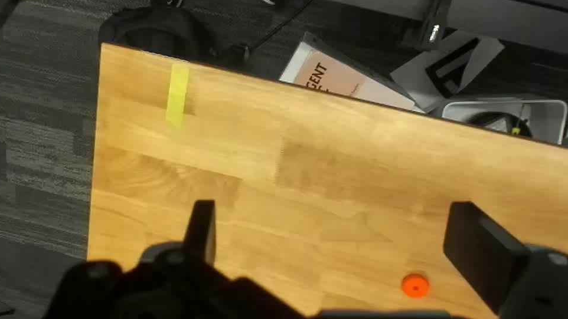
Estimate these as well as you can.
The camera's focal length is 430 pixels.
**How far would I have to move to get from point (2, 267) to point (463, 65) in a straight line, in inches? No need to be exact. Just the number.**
75

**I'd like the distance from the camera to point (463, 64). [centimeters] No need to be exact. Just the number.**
135

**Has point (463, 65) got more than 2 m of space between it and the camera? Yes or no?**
no

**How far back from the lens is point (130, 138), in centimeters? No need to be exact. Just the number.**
64

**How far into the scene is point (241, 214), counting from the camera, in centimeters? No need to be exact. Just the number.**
66

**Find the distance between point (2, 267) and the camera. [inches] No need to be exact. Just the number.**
69

